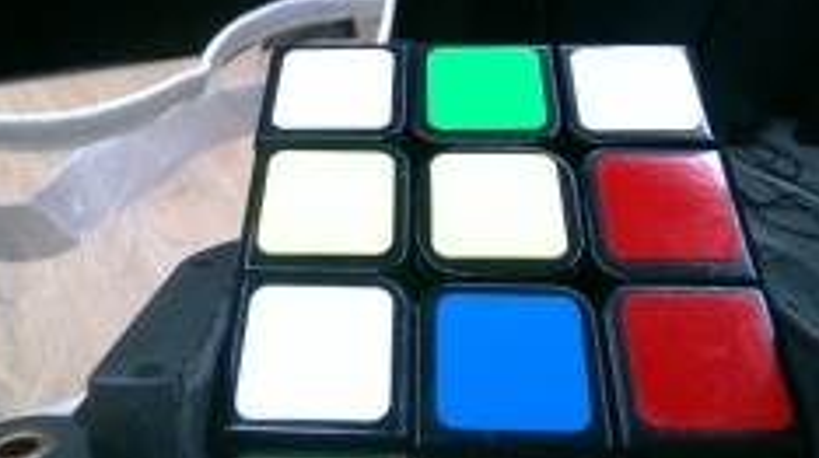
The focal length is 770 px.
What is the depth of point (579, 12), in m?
1.590
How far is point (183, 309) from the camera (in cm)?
7.9
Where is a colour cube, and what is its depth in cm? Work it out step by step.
Position in the image: (509, 400)
Opposite edges: (239, 314), (768, 314)
Size in pixels = 768 - 239 = 529 px
Real size ≈ 5.5 cm
Distance = focal length · real size / size in pixels = 770 · 5.5 / 529 = 8.0 cm
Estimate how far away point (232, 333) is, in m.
0.078
